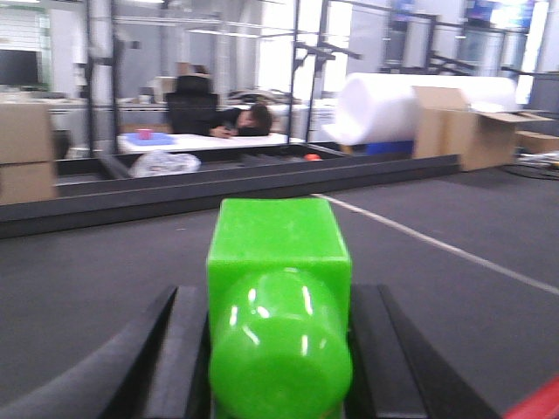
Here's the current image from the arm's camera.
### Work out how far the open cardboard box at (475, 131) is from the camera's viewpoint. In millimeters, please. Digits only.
1795

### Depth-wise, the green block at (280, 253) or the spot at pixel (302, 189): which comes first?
green block at (280, 253)

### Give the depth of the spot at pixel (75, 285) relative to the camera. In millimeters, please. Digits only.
800

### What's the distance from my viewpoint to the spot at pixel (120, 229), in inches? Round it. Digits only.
42

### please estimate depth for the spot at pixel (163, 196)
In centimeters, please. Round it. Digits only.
116

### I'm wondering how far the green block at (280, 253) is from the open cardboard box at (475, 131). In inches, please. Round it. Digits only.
75

